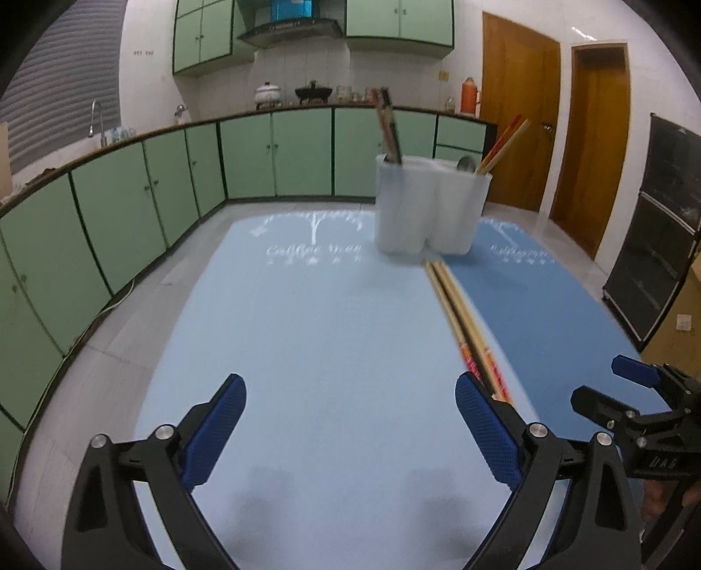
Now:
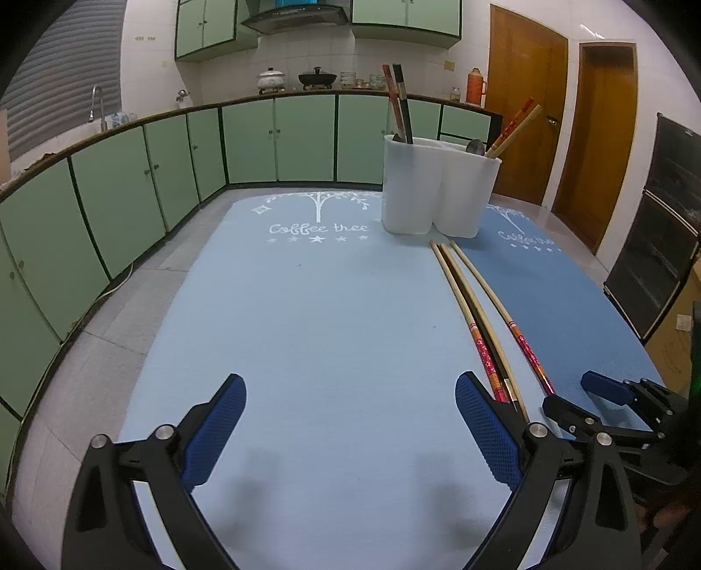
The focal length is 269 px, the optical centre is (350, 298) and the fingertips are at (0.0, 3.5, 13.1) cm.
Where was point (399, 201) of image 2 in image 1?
[391, 221]
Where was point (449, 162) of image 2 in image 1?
[439, 181]
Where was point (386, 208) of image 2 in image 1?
[379, 228]
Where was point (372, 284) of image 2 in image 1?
[366, 305]
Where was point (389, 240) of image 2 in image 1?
[383, 261]
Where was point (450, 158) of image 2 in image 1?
[439, 177]
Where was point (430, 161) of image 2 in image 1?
[420, 181]
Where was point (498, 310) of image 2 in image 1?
[488, 326]
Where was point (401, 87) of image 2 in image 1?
[388, 110]
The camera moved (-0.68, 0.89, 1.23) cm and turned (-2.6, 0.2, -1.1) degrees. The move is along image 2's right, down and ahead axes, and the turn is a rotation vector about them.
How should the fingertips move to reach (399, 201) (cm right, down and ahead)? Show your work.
In image 1: (391, 221)
Lens distortion: small
Without the rotation = (391, 221) rotated by (2.6, -0.2, 1.1) degrees = (392, 208)
Shift in x = 392 − 399 = -7 px, too small to triangulate
Estimated depth ≈ 31.4 cm
Right of the camera ≈ 6.0 cm
Down from the camera ≈ -12.0 cm
From the fingertips = (right, down, depth) − fingertips = (6.0, -12.0, 31.4) − (0.0, 3.5, 13.1) = (6.0, -15.5, 18.3) cm
Is that point where the fingertips would close? no
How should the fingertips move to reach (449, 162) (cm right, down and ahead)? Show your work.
In image 1: (439, 181)
Lens distortion: too large to triangulate
Estimated depth ≈ 27.4 cm
Right of the camera ≈ 11.7 cm
Down from the camera ≈ -16.1 cm
From the fingertips = (right, down, depth) − fingertips = (11.7, -16.1, 27.4) − (0.0, 3.5, 13.1) = (11.7, -19.6, 14.3) cm
Is that point where the fingertips would close? no
